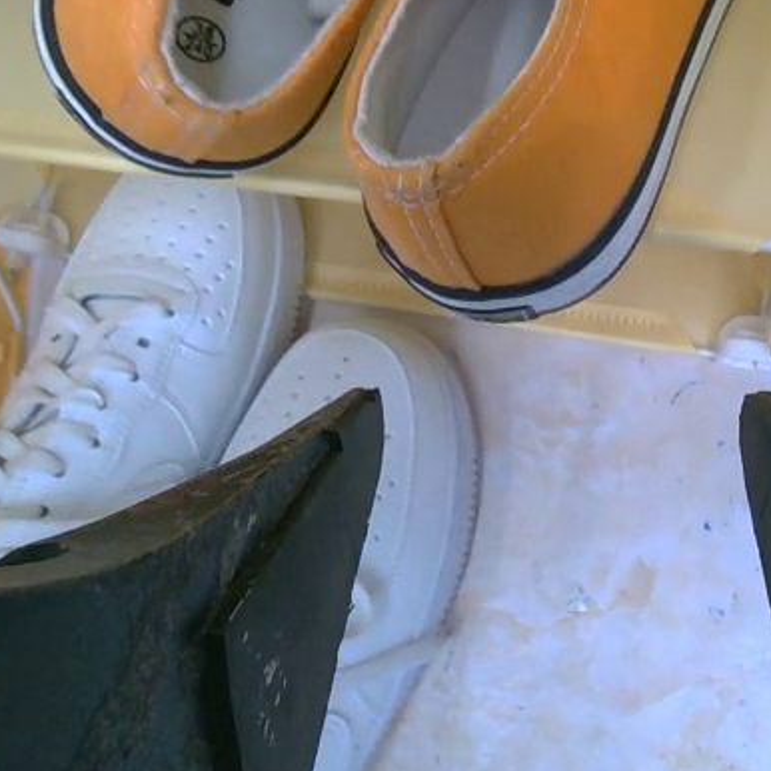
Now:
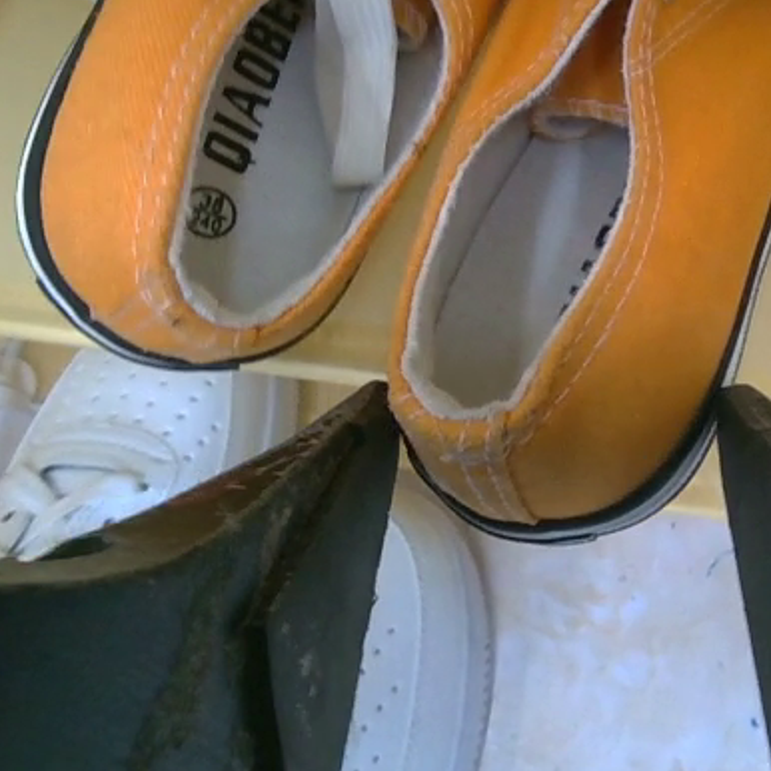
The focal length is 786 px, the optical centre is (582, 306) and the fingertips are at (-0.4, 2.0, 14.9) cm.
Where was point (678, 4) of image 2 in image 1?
out of view
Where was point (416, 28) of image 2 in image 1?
out of view
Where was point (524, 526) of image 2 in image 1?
[471, 293]
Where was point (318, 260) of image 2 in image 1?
[290, 65]
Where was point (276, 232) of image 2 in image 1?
[261, 56]
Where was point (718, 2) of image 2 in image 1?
out of view
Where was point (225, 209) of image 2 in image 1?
[215, 37]
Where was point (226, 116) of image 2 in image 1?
out of view
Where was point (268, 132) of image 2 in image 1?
out of view
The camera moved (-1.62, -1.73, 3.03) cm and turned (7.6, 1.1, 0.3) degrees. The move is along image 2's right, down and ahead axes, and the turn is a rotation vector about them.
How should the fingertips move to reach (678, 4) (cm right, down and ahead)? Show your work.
In image 1: out of view, so can't triangulate
Depth by eye ≈ 14.0 cm
Right of the camera = (x − centre x) × depth ÷ focal length = (678 − 582) × 14.0 ÷ 786 = 1.7 cm
Down from the camera = (y − centre y) × depth ÷ focal length = (4 − 306) × 14.0 ÷ 786 = -5.4 cm
From the fingertips = (right, down, depth) − fingertips = (1.7, -5.4, 14.0) − (-0.4, 2.0, 14.9) = (2.1, -7.4, -0.9) cm
Between the fingers? no
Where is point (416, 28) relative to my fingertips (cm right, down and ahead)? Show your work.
In image 1: out of view, so can't triangulate
Depth by eye ≈ 15.7 cm
Right of the camera = (x − centre x) × depth ÷ focal length = (416 − 582) × 15.7 ÷ 786 = -3.3 cm
Down from the camera = (y − centre y) × depth ÷ focal length = (28 − 306) × 15.7 ÷ 786 = -5.6 cm
From the fingertips = (right, down, depth) − fingertips = (-3.3, -5.6, 15.7) − (-0.4, 2.0, 14.9) = (-2.9, -7.6, 0.8) cm
Between the fingers? no
